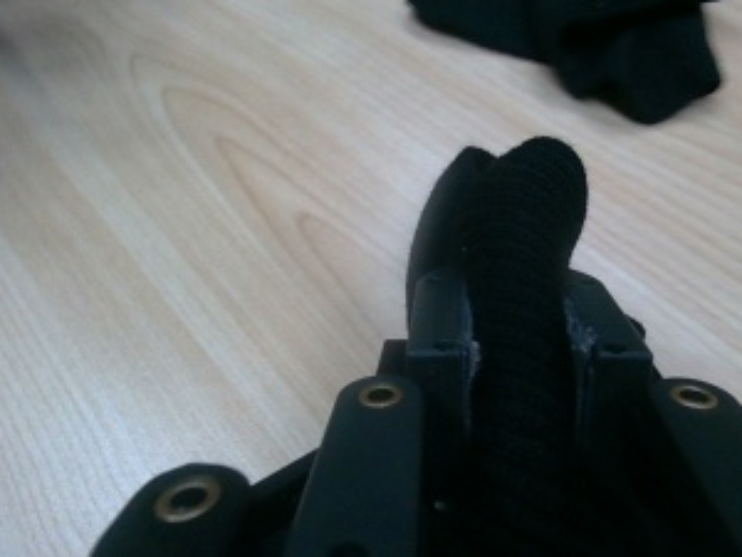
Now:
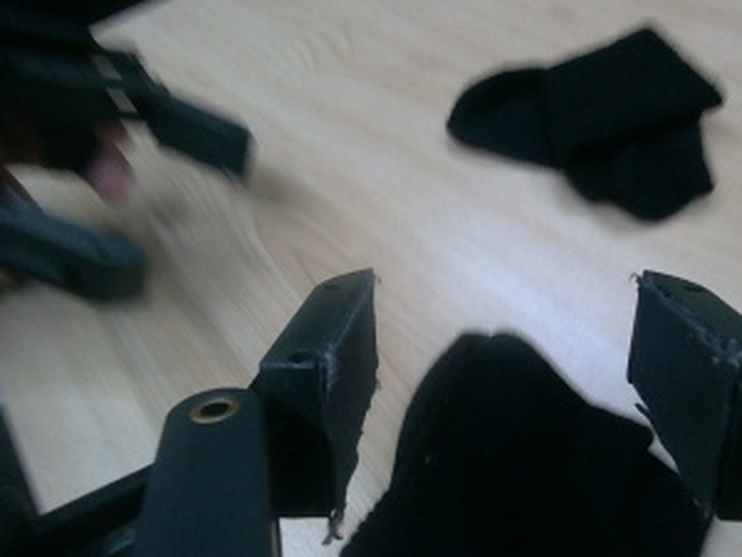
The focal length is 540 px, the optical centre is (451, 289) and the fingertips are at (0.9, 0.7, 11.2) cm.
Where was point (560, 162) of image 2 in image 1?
[543, 47]
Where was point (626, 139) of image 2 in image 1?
[624, 23]
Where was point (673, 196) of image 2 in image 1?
[674, 93]
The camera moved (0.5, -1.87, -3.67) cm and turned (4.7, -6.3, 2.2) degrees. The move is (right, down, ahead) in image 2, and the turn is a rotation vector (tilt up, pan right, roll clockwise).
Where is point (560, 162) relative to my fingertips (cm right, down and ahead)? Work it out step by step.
Same point in image 1: (543, 47)
Lens distortion: small
Without the rotation = (543, 47) rotated by (-4.7, 6.3, -2.2) degrees = (593, 89)
Disparity in y = 89 - 162 = -73 px
Pixels from centre = 89 - 289 = -200 px
Depth = (focal length * move down - pixels from centre * move ahead) / disparity = (540 * (-1.87) - (-200) * (-3.67)) / (-73) = (-1009.8 - 734) / (-73) = -1743.8 / (-73) = 23.9 cm
Right of the camera = (x - centre x) * depth / focal length = (560 - 451) * 23.9 / 540 = 4.8 cm
Down from the camera = (y - centre y) * depth / focal length = (162 - 289) * 23.9 / 540 = -5.6 cm
Offset = (right, down, depth) - fingertips = (4.8, -5.6, 23.9) - (0.9, 0.7, 11.2) = (3.9, -6.3, 12.7) cm
Would closing now pinch that exact spot? no
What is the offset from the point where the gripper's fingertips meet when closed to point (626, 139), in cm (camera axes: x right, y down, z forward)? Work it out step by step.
Same point in image 1: (624, 23)
Lens distortion: small
Without the rotation = (624, 23) rotated by (-4.7, 6.3, -2.2) degrees = (674, 59)
Disparity in y = 59 - 139 = -80 px
Pixels from centre = 59 - 289 = -230 px
Depth = (focal length * move down - pixels from centre * move ahead) / disparity = (540 * (-1.87) - (-230) * (-3.67)) / (-80) = (-1009.8 - 844.1) / (-80) = -1853.9 / (-80) = 23.2 cm
Right of the camera = (x - centre x) * depth / focal length = (626 - 451) * 23.2 / 540 = 7.5 cm
Down from the camera = (y - centre y) * depth / focal length = (139 - 289) * 23.2 / 540 = -6.4 cm
Offset = (right, down, depth) - fingertips = (7.5, -6.4, 23.2) - (0.9, 0.7, 11.2) = (6.6, -7.1, 12.0) cm
Would closing now pinch that exact spot? no
